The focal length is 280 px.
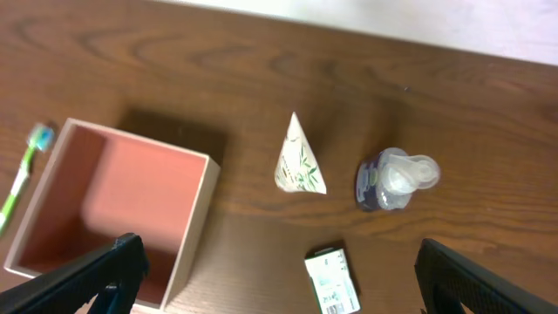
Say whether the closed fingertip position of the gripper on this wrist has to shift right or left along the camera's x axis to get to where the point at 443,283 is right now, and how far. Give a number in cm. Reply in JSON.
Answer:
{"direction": "right", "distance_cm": 4.8}

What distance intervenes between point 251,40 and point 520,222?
21.06 inches

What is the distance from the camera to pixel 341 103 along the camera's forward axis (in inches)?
18.83

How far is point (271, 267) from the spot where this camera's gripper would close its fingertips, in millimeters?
354

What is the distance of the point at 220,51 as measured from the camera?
0.49m

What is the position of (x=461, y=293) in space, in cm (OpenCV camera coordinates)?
(4.9, 3.6, 7.4)

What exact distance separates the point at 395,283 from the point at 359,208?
122 mm

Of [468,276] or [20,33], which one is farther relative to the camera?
[20,33]

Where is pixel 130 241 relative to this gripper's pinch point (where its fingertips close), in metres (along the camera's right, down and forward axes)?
(-0.047, -0.007, -0.005)

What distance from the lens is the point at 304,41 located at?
49.8 cm

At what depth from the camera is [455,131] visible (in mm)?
477

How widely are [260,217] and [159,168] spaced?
6.89 inches

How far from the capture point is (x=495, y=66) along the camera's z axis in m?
0.50

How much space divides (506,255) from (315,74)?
42.0cm

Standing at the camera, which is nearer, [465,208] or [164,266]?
[164,266]

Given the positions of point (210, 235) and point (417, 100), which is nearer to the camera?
point (210, 235)

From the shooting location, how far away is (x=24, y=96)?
1.501ft

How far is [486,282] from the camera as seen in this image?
0.215ft

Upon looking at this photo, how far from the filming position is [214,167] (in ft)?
1.32

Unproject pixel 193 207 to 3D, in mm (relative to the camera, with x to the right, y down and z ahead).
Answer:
(-101, 63, 347)

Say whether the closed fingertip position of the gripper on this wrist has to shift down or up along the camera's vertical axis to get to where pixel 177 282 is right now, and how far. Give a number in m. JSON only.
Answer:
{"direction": "down", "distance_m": 0.123}

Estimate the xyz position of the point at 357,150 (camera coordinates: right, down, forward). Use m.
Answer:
(0.132, -0.009, 0.464)

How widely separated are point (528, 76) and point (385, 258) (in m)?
0.42

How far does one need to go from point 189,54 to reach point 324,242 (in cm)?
38.2

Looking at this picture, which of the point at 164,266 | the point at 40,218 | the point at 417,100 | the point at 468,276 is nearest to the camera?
the point at 468,276

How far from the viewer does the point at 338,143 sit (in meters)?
0.47

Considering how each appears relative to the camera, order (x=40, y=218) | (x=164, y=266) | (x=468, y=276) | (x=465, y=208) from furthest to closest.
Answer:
(x=465, y=208) → (x=164, y=266) → (x=40, y=218) → (x=468, y=276)
